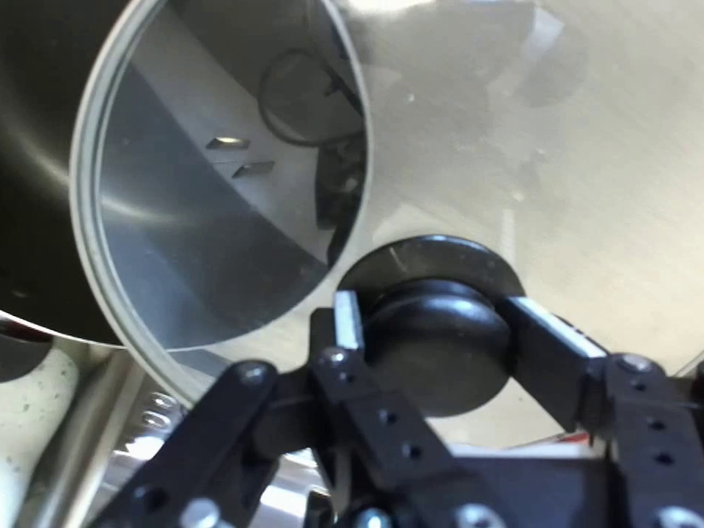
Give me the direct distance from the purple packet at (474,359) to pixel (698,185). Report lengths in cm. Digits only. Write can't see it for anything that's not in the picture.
can't see it
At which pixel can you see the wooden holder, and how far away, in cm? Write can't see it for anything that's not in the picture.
can't see it
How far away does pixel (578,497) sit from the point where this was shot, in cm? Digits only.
8.8
